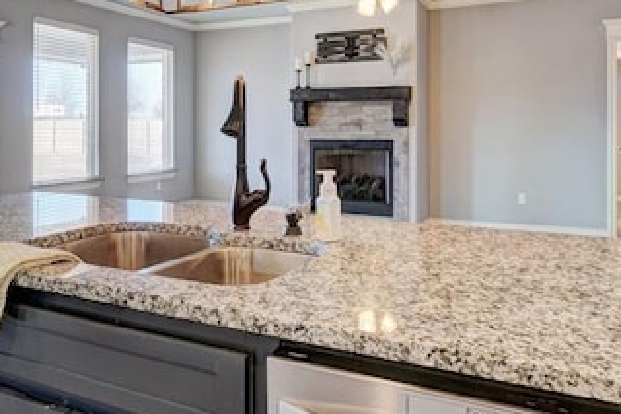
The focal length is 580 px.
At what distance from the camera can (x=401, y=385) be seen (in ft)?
3.11

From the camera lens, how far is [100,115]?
613cm

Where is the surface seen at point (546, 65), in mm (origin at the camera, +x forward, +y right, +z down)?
(5788, 2363, -1442)

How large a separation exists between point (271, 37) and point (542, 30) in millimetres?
3099

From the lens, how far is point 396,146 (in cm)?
580

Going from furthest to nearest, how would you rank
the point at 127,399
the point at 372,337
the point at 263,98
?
1. the point at 263,98
2. the point at 127,399
3. the point at 372,337

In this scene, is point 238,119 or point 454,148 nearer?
point 238,119

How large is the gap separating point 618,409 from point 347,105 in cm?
532

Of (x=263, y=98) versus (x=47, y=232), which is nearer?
(x=47, y=232)

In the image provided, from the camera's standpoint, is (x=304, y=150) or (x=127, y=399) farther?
(x=304, y=150)

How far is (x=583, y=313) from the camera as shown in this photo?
1097 mm

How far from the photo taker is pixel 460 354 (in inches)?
35.9

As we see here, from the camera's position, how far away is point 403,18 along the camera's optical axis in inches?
223

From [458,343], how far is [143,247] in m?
1.43

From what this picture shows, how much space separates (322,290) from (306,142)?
198 inches

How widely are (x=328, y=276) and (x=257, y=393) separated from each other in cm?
34

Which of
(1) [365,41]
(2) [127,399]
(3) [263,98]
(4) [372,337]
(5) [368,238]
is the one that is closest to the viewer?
(4) [372,337]

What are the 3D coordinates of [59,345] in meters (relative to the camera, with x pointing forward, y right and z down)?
(1.33, -0.56, 0.30)

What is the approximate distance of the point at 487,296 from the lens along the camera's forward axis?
120 centimetres

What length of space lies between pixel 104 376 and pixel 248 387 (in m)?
0.36

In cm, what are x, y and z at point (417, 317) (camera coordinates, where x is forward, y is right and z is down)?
(106, 19, 19)

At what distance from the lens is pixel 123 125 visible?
254 inches

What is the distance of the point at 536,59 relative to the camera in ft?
19.1
